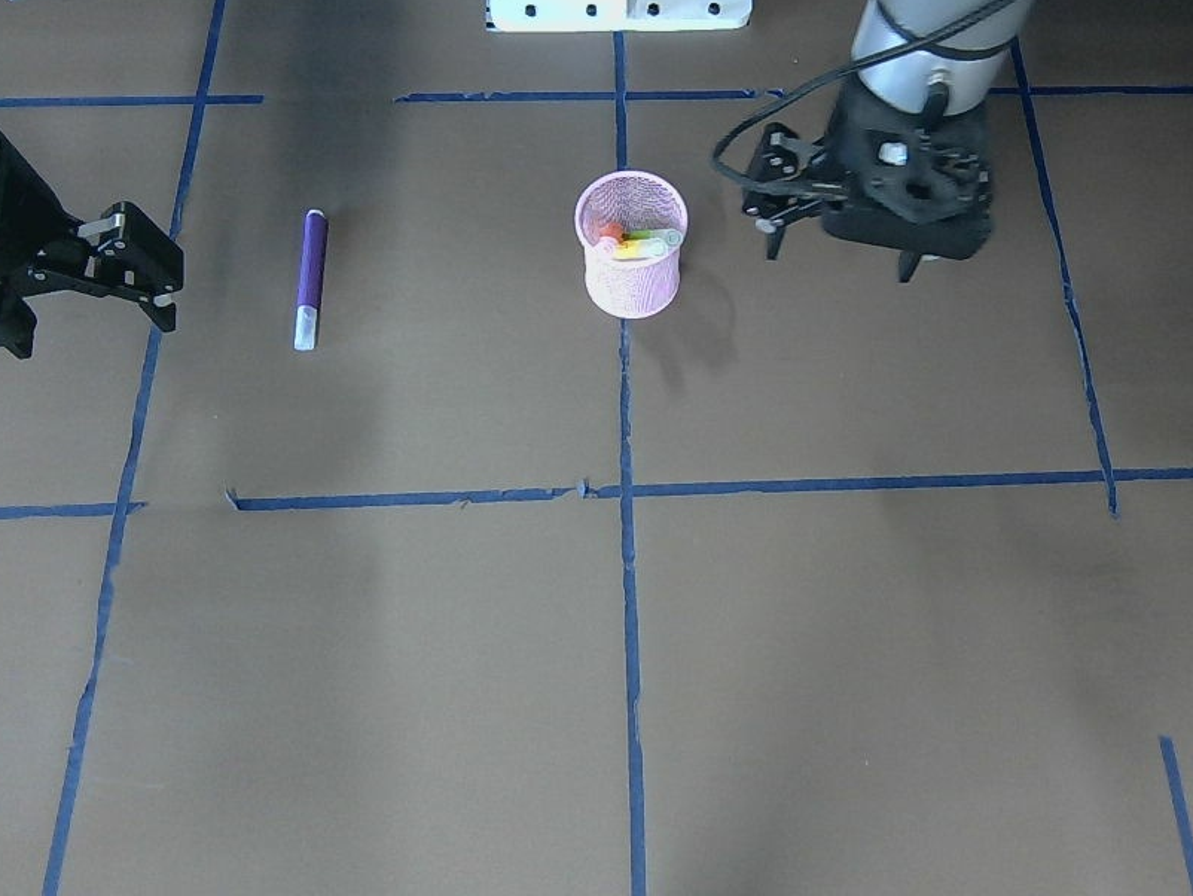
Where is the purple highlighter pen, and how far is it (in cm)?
(311, 292), 88.1 cm
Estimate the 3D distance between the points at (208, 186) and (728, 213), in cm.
47.2
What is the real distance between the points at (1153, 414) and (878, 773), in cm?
38.8
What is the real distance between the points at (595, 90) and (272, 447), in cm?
44.7
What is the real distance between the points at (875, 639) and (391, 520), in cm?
39.1
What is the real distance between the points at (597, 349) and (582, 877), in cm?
40.7
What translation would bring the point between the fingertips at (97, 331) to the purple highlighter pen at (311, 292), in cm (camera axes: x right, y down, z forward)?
6.0, -4.1, 21.2
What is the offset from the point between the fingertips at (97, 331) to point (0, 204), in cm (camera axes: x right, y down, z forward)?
3.3, -6.0, -14.2
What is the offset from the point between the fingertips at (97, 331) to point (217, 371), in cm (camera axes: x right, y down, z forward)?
-0.9, 2.7, 18.8
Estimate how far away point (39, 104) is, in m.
0.963
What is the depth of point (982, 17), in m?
0.480
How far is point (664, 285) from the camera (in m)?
0.889
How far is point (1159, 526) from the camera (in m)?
0.844
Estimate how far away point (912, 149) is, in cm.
55.6
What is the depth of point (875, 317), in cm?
91.0
